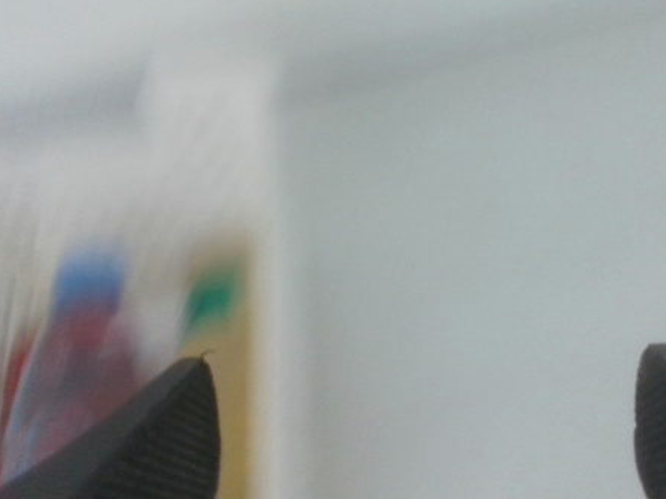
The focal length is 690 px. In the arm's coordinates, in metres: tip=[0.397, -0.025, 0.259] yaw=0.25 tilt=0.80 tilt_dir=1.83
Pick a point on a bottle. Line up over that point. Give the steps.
Bottle: at (78, 382)
Going straight down, the gripper lands at: (429, 497)
Offset right in the image ≈ -0.157 m
Offset up in the image ≈ 0.048 m
Image right, in the arm's axes = (cos(yaw), sin(yaw)) = (cos(0.25), sin(0.25)) = (0.969, 0.247)
Image up, in the arm's axes = (-sin(yaw), cos(yaw)) = (-0.247, 0.969)
Move = offset right * image right + offset up * image up = -0.157 * (0.969, 0.247) + 0.048 * (-0.247, 0.969) = (-0.164, 0.008) m
Target = tip + move = (0.397, -0.025) + (-0.164, 0.008) = (0.233, -0.017) m
Length of the move = sqrt((-0.164)^2 + 0.008^2) = 0.164 m
Already lined up (within 0.02 m)? 0.164 >= 0.02, so no
